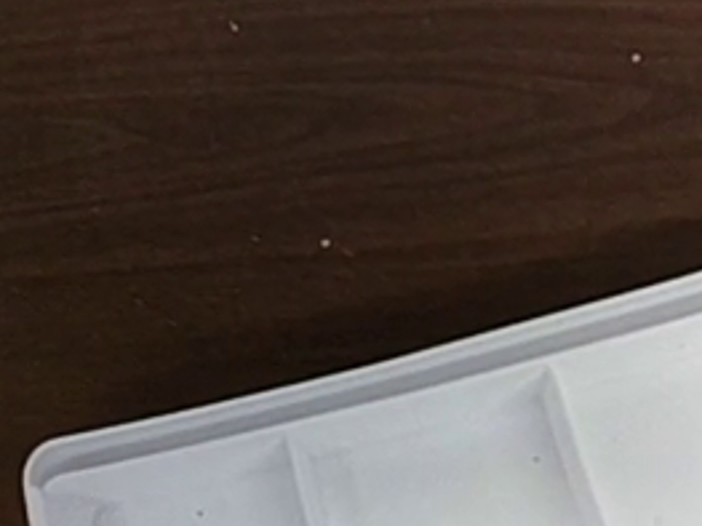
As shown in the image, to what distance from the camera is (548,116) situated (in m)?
0.34

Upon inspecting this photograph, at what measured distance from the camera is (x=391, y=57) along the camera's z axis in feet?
1.16

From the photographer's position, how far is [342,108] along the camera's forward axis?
34.7cm

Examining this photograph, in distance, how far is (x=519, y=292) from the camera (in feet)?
1.01

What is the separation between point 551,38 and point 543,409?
0.15 meters

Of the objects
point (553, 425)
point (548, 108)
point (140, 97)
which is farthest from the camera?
point (140, 97)

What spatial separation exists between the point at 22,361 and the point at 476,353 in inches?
6.74

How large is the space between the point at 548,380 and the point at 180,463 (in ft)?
0.38

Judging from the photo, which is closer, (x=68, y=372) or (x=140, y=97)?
(x=68, y=372)

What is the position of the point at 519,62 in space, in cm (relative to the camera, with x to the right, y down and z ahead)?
(6.6, -8.0, 34.6)

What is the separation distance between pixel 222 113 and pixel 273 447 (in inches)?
5.62

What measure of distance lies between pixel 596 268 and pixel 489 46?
10.4cm

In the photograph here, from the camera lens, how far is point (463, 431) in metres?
0.29

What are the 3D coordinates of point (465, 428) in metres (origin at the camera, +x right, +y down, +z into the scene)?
(0.036, 0.054, 0.286)

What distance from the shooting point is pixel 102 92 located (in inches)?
14.41

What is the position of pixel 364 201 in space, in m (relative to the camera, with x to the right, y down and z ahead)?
(0.005, -0.022, 0.329)

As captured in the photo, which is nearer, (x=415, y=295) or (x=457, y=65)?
(x=415, y=295)

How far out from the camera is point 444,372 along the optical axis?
0.26 meters

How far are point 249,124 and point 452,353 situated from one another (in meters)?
0.14

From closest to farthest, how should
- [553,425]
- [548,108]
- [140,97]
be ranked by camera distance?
[553,425] → [548,108] → [140,97]

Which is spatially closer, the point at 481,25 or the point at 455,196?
the point at 455,196

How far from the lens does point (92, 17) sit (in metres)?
0.39

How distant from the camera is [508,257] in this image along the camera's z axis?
0.31 meters
